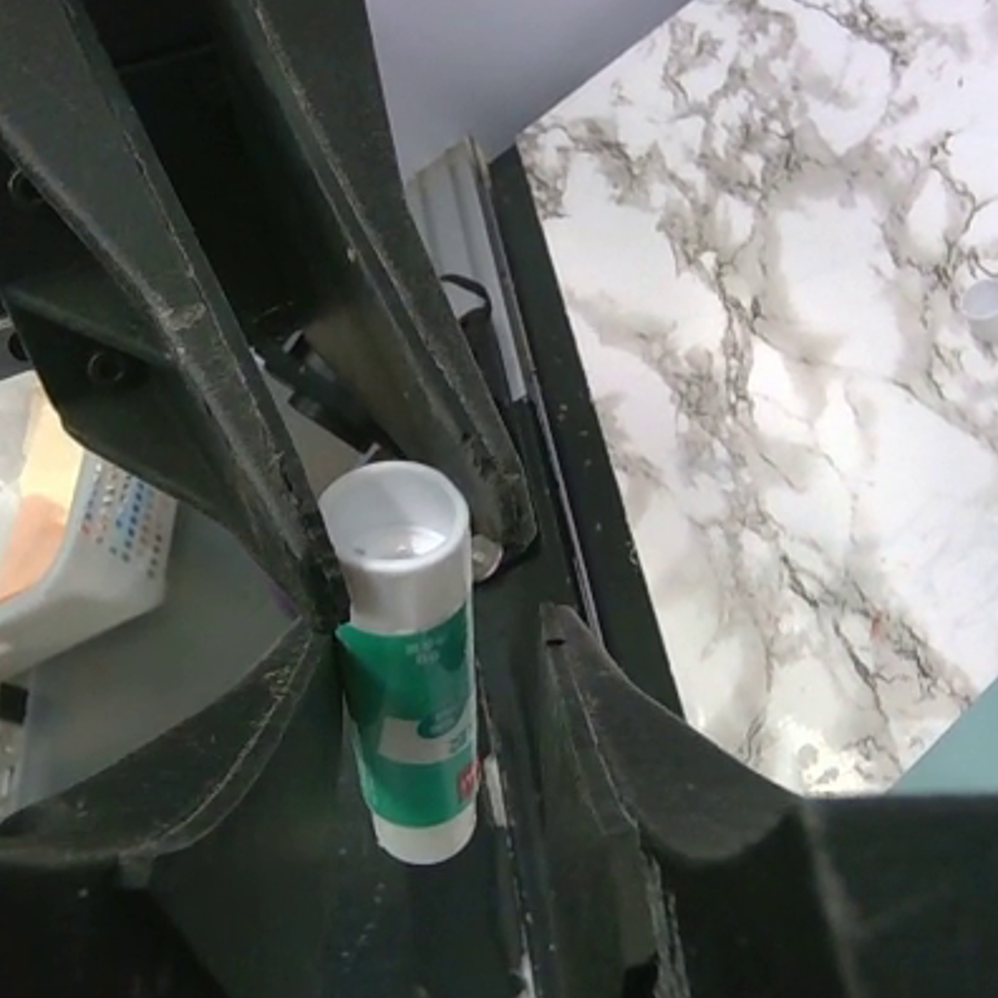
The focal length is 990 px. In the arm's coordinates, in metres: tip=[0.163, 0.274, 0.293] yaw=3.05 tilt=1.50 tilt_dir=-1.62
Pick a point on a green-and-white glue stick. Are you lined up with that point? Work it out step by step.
Green-and-white glue stick: pixel (394, 517)
Where the gripper would land, going straight down: (442, 627)
Error right in the image ≈ 0.015 m, after correcting for the viewing angle (in raw pixels, the point is left of the landing spot)
Error up in the image ≈ -0.003 m
Image right, in the arm's axes = (cos(yaw), sin(yaw)) = (cos(3.05), sin(3.05)) = (-0.996, 0.091)
Image up, in the arm's axes = (-sin(yaw), cos(yaw)) = (-0.091, -0.996)
Move = error right * image right + error up * image up = 0.015 * (-0.996, 0.091) + (-0.003) * (-0.091, -0.996) = (-0.015, 0.004) m
Goal = tip + move = (0.163, 0.274) + (-0.015, 0.004) = (0.148, 0.278) m
Distance to move = sqrt((-0.015)^2 + 0.004^2) = 0.016 m
Lined up (within 0.02 m)? 0.016 < 0.02, so yes
